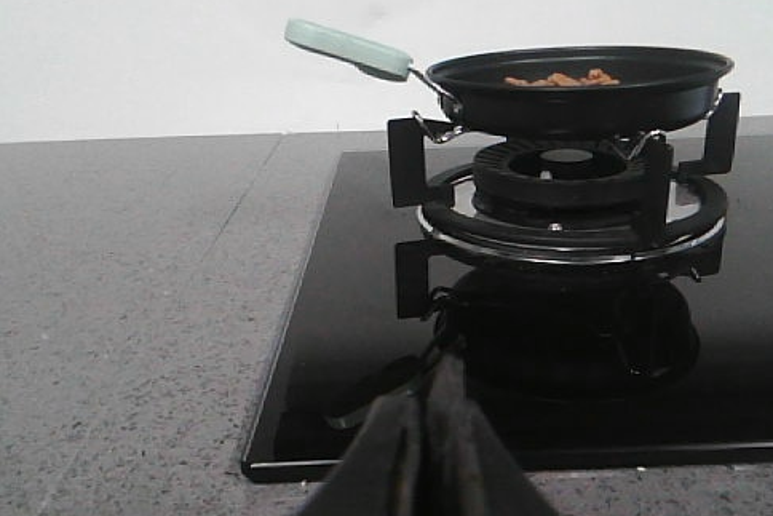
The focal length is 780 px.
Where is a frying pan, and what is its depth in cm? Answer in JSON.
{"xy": [665, 91], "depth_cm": 36.4}
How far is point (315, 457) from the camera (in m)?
0.25
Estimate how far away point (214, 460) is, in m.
0.26
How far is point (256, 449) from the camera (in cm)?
25.8
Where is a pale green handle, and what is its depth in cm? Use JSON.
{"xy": [377, 59], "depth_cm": 38.5}
